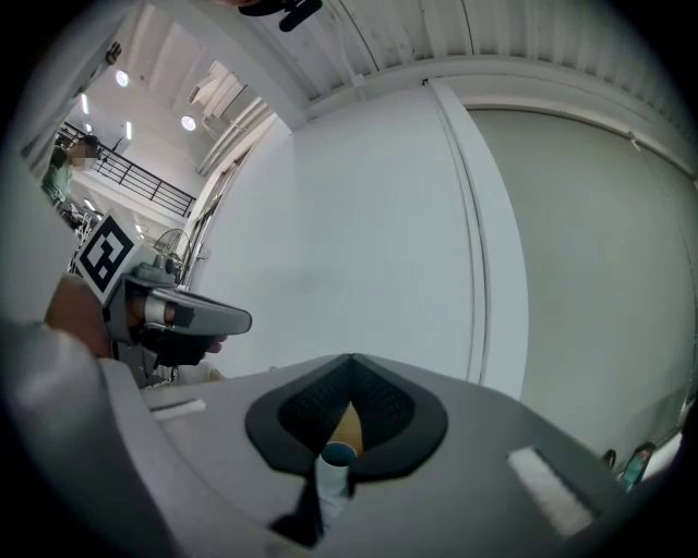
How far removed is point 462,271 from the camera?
1.188ft

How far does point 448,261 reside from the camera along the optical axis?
0.386 m

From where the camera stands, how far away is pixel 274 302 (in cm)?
62.6

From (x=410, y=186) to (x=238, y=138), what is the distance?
555.3 centimetres

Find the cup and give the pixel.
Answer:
[335,468]

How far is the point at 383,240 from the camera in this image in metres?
0.490

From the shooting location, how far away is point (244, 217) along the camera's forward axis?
1.045 m

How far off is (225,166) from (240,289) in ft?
19.358

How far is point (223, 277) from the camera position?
943 millimetres

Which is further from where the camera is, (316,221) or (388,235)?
(316,221)

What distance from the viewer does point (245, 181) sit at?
137.4 centimetres

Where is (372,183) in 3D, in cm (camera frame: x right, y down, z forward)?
(8.5, -35.1, 58.2)

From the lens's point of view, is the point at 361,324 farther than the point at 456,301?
Yes

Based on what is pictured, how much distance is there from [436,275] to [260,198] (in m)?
1.190

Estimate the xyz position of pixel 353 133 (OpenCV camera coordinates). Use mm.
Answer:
(20, -806, 767)

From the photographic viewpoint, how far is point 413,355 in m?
0.357

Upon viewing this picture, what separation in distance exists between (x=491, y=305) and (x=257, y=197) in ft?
4.537

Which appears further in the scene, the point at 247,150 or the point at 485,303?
the point at 247,150
